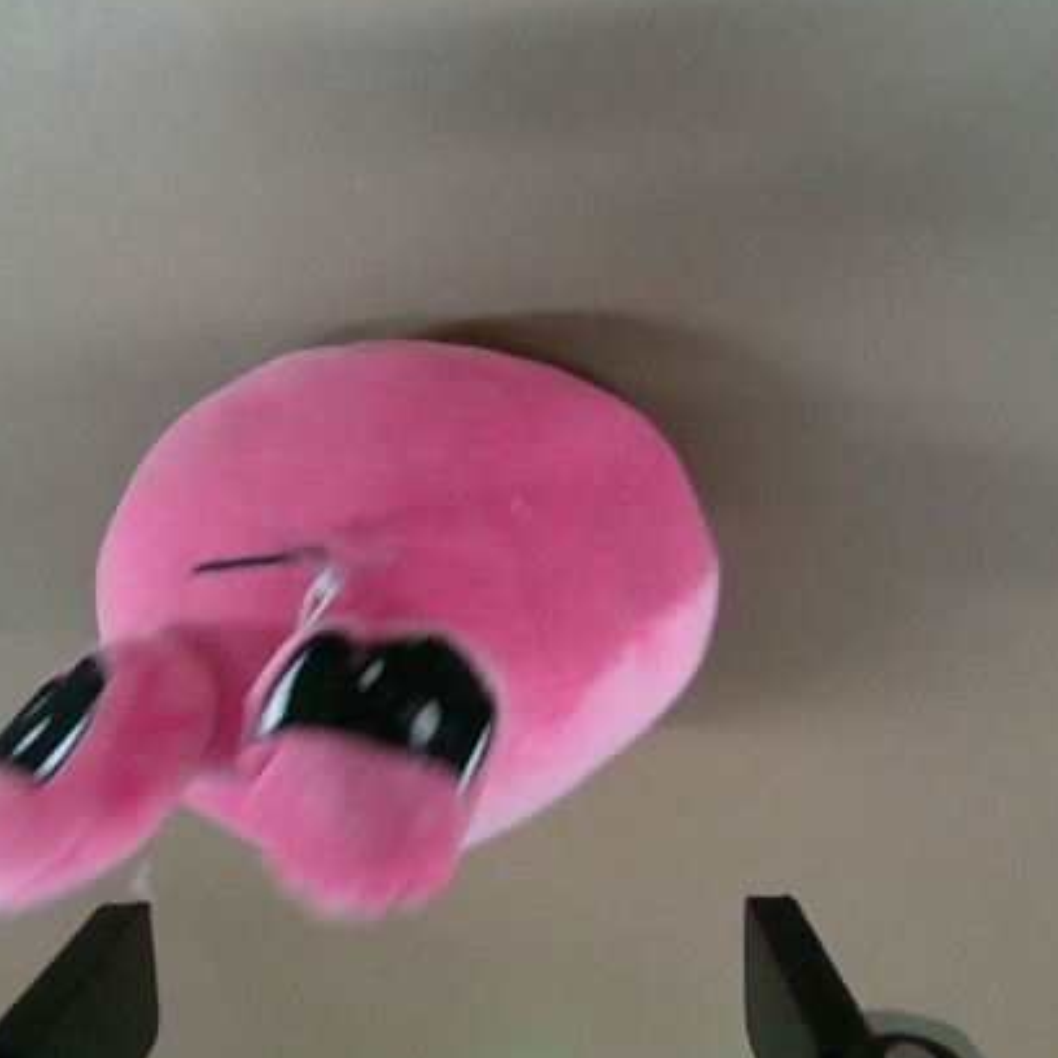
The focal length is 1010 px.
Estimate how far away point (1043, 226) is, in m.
0.263
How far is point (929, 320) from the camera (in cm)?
28.4
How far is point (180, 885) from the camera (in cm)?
53.6
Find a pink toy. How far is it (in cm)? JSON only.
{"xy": [486, 545], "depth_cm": 24.1}
